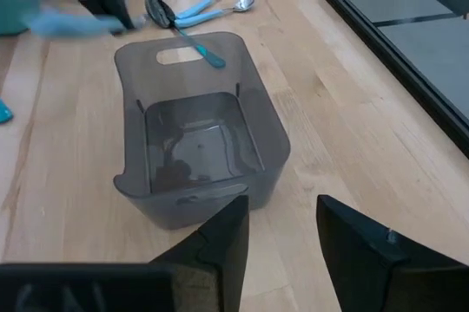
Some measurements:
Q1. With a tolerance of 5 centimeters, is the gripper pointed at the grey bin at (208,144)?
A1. No

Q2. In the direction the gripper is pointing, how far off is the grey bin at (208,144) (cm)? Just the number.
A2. 21.6

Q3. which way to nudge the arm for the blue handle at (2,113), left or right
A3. left

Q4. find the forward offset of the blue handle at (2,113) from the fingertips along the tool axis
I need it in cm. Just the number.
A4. 23.4

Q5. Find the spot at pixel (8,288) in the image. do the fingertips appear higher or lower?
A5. Higher

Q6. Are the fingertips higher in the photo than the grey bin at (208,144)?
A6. No

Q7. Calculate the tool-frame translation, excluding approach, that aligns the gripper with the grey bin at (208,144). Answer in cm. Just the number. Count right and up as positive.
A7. (-6.6, -4.5)

